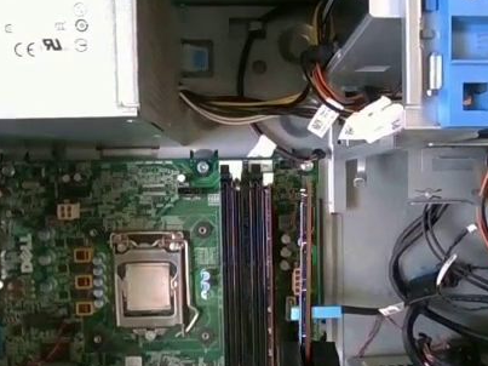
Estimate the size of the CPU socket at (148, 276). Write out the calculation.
Real span ≈ 6.6 cm
Endpoints: (148, 232), (148, 327)
Span in pixels = 327 − 232 = 95 px
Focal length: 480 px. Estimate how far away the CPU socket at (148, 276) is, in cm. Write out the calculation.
Depth = focal length × real span / span in pixels = 480 × 6.6 / 95 = 33.3 cm
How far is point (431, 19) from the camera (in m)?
0.189
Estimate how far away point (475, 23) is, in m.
0.186
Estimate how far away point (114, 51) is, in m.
0.186
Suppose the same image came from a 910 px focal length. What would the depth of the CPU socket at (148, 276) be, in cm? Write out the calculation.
Depth = focal length × real span / span in pixels = 910 × 6.6 / 95 = 63.2 cm
